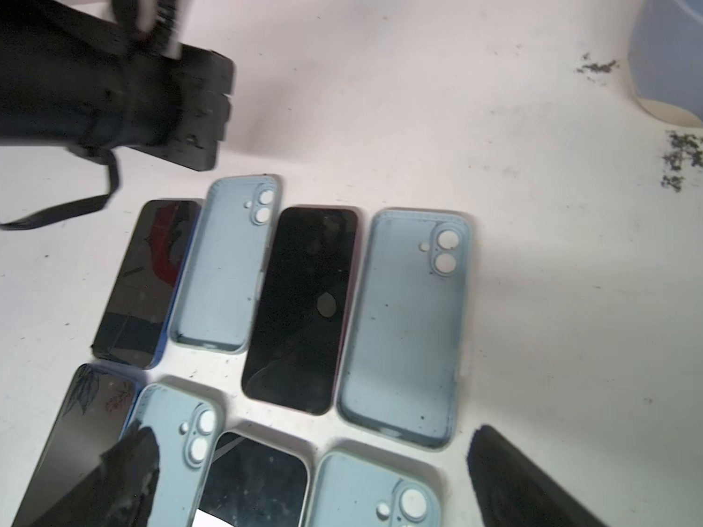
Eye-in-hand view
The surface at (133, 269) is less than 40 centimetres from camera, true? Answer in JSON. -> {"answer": true}
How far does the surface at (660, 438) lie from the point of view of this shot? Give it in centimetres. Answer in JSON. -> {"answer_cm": 19.3}
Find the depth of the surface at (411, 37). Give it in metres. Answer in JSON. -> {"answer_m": 0.328}
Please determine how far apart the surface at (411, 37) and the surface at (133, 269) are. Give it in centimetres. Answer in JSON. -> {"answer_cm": 34.8}
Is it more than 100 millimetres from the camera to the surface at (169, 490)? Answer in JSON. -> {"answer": true}
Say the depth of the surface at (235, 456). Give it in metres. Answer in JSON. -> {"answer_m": 0.208}
